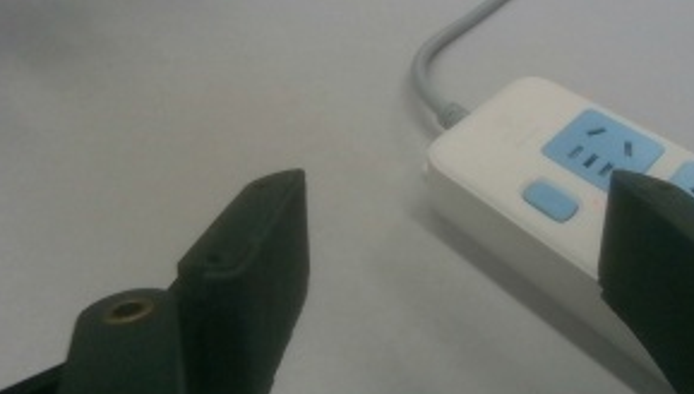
**camera to the spot at pixel (589,287) distance pls**
The spot at pixel (589,287) sits about 15.9 centimeters away.

**For this image, determine the depth of the spot at pixel (13,130).**
Looks like 28.3 centimeters.

**Find the depth of the spot at pixel (570,380).**
Roughly 16.5 centimeters.

**How far from the camera would you say the spot at pixel (15,227) is?**
That's 24.1 centimeters.

**Say how much deeper the spot at pixel (159,20) sits than the spot at pixel (572,227).**
Approximately 17.1 centimeters.

**Say how far the spot at pixel (572,227) is from the spot at pixel (159,20).**
That's roughly 28.3 centimeters.

